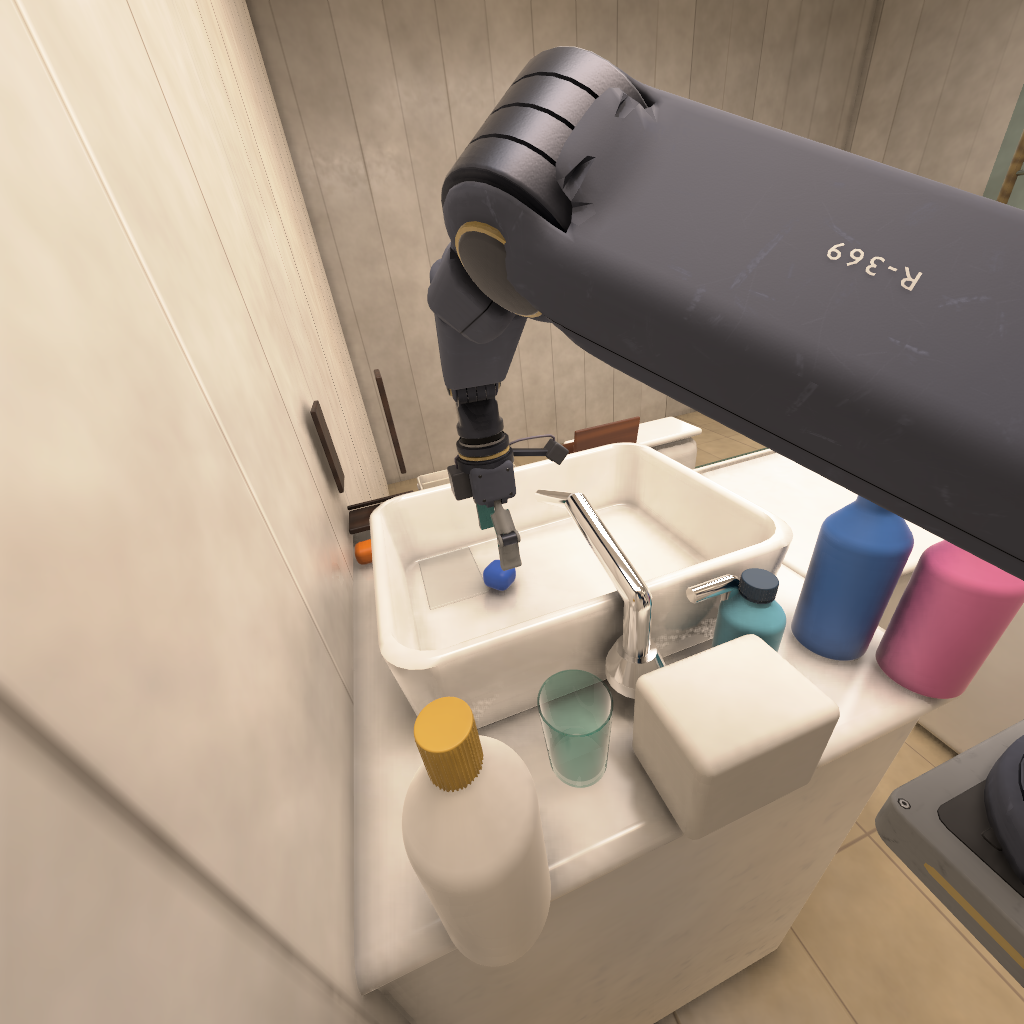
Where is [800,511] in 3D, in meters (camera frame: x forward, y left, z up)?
(0.794, -0.547, 0.001)

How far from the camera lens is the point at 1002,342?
0.11 meters

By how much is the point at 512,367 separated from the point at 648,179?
2957 millimetres

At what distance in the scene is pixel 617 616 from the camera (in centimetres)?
42.3

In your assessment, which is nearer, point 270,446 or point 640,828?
point 640,828

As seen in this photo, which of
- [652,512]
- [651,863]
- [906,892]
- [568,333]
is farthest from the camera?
[906,892]

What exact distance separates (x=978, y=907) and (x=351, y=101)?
122.11 inches

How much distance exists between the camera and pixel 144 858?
0.498 feet

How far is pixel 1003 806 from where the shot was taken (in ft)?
0.66

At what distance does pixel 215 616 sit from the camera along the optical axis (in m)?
0.24

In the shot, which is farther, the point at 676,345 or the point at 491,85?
the point at 491,85

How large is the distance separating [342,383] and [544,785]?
4.931 feet

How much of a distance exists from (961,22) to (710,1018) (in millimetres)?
4535

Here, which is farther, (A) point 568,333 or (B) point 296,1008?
(B) point 296,1008

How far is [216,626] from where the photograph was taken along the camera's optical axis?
0.24 meters

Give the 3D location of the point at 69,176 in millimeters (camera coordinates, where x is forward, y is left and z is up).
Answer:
(217, 229, 174)

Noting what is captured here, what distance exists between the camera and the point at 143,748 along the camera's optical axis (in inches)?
6.49

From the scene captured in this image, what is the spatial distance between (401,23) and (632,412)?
8.489 feet

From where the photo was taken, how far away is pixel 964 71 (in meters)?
2.38

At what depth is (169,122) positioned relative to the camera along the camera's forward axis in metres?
0.40

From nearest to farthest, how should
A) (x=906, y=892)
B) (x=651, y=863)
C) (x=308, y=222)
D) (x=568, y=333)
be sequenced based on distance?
1. (x=568, y=333)
2. (x=651, y=863)
3. (x=906, y=892)
4. (x=308, y=222)

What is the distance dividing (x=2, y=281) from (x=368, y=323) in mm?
2703

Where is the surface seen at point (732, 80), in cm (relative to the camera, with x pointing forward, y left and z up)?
(258.7, -136.1, 266.4)
